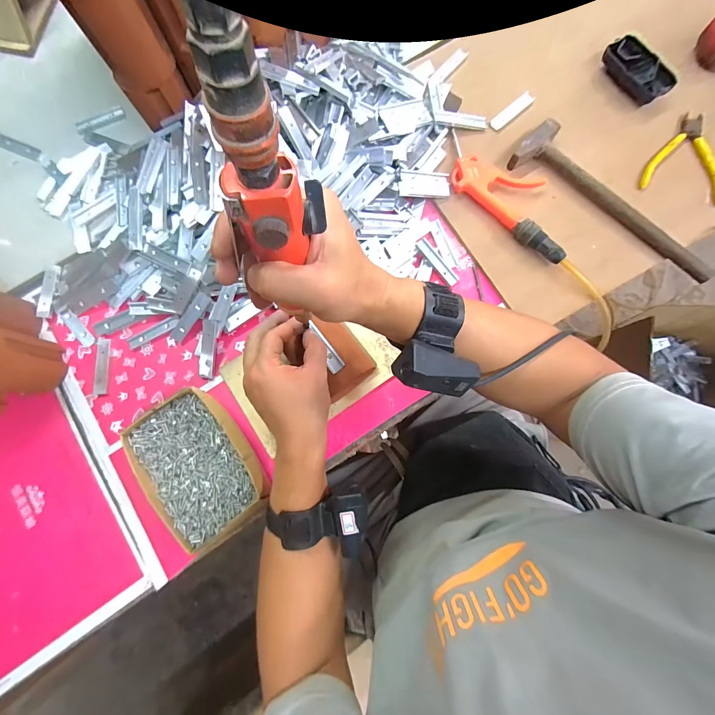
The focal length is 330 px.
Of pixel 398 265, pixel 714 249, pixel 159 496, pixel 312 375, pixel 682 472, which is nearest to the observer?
pixel 682 472

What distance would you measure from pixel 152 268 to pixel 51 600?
17.29 inches

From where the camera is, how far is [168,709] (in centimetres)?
90.1

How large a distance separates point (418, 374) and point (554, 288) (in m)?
0.310

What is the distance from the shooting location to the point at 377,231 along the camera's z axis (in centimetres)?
46.1

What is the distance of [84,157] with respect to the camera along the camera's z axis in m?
0.478

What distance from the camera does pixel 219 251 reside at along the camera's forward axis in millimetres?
214

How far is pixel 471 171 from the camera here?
1.550 ft

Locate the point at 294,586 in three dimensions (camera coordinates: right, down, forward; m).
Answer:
(-0.060, 0.217, 0.310)

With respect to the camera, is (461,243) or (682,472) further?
(461,243)

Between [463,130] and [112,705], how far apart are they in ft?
5.289

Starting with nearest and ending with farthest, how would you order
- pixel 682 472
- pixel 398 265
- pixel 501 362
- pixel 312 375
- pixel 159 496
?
pixel 682 472 → pixel 501 362 → pixel 312 375 → pixel 159 496 → pixel 398 265

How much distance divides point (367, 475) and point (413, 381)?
1.105ft

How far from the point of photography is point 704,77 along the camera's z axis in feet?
1.605

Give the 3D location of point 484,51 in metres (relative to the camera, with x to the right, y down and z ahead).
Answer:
(0.200, -0.483, 0.516)

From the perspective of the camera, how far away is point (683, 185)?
0.463m

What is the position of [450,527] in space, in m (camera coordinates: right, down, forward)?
(0.104, 0.190, 0.365)

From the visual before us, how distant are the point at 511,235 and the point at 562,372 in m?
0.254

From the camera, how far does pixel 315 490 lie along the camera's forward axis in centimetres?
32.3

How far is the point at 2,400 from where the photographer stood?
43.6 centimetres

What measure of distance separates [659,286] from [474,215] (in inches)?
38.42

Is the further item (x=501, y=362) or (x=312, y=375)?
(x=312, y=375)

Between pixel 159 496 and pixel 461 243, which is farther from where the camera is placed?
pixel 461 243
